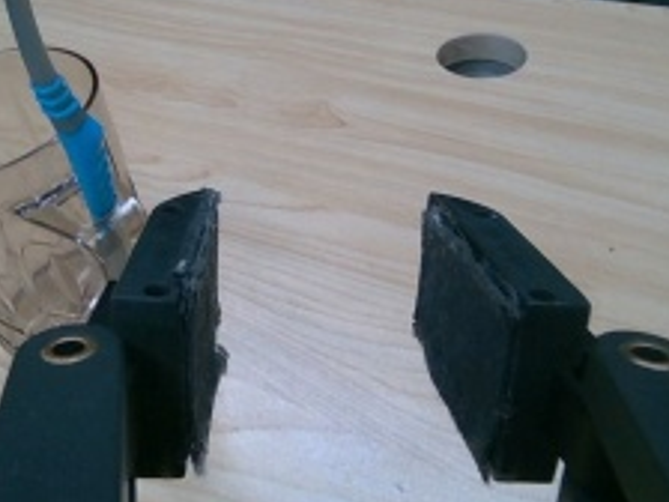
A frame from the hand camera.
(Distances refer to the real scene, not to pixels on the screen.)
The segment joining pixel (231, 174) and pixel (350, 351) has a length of twelve centimetres.
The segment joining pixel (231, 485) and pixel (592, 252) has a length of seventeen centimetres.
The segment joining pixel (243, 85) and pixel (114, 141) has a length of eighteen centimetres.
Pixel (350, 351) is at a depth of twenty-five centimetres.
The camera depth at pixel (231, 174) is thirty-two centimetres.
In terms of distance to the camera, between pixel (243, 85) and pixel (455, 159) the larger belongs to pixel (243, 85).
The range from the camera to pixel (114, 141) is twenty-one centimetres.
